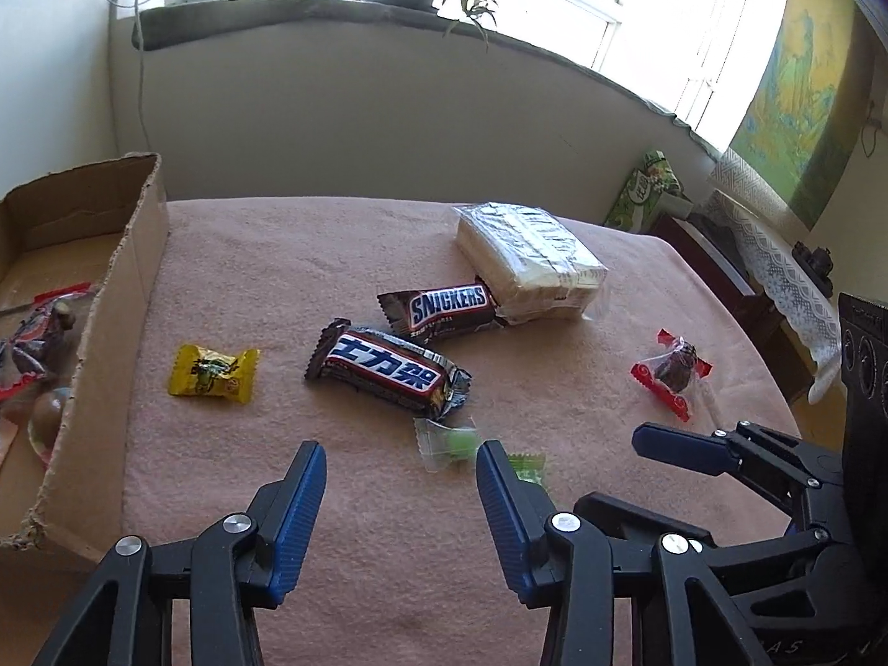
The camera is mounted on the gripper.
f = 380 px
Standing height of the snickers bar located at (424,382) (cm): 1.8
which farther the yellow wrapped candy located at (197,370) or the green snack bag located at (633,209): green snack bag
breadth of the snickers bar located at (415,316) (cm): 2.8
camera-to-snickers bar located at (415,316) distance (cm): 21.6
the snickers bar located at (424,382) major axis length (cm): 8.2
